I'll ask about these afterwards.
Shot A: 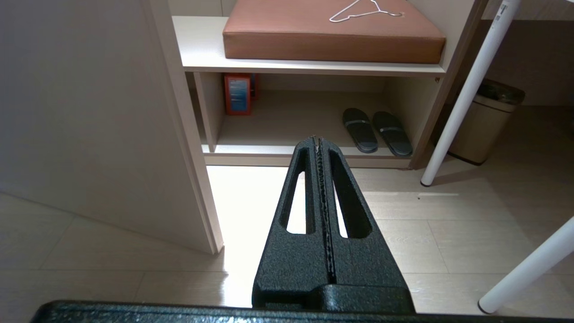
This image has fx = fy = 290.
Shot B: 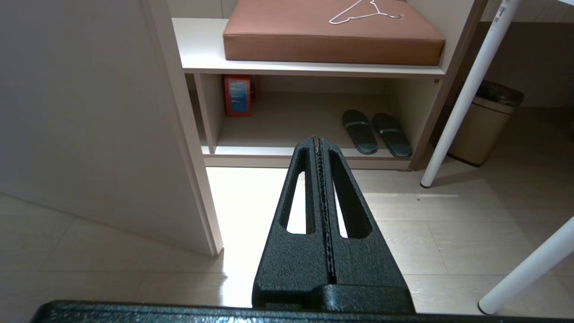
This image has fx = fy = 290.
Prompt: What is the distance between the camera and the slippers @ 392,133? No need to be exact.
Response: around 118 cm

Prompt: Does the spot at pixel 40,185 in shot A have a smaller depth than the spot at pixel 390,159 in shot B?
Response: yes

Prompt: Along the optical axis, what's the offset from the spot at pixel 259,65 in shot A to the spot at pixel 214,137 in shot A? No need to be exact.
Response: around 24 cm

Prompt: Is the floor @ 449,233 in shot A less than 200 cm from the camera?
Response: yes

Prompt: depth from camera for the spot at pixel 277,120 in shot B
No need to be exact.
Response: around 128 cm

